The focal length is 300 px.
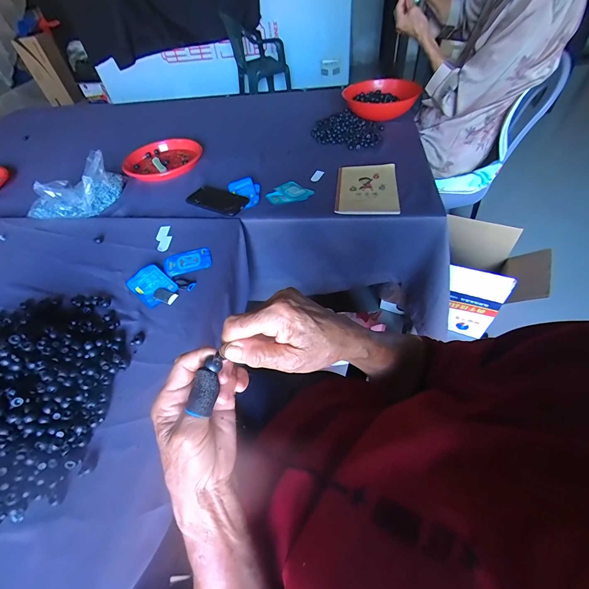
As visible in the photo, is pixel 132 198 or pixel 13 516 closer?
pixel 13 516

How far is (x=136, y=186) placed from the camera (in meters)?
0.844

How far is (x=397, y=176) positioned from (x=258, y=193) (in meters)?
0.351

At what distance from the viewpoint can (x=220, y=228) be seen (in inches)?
27.31

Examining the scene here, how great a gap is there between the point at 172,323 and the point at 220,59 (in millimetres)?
2537

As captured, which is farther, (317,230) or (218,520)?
(317,230)

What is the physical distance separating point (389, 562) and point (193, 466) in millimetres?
147

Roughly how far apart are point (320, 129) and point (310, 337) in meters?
0.907

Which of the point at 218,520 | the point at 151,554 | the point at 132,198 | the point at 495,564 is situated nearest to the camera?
the point at 495,564

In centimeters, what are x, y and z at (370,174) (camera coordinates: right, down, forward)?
(19.7, -31.0, 78.4)

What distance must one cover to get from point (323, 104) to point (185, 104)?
2.211 feet

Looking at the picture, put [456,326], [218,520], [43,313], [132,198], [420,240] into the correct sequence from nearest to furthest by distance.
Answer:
1. [218,520]
2. [43,313]
3. [420,240]
4. [132,198]
5. [456,326]

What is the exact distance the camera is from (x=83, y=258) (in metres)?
0.658

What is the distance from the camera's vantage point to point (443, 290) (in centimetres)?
76.0

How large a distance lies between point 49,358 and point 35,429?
0.327ft

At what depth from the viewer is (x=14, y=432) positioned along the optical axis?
0.384 metres

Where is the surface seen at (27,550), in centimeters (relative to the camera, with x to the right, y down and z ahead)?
(-29.9, 28.7, 33.9)

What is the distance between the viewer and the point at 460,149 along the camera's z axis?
92.9 centimetres

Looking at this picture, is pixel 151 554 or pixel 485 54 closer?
pixel 151 554

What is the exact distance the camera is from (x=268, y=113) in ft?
4.005

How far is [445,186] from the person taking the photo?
1.003 m

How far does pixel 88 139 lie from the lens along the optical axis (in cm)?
117.1

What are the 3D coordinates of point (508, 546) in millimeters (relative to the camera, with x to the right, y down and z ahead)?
(105, 123, 148)
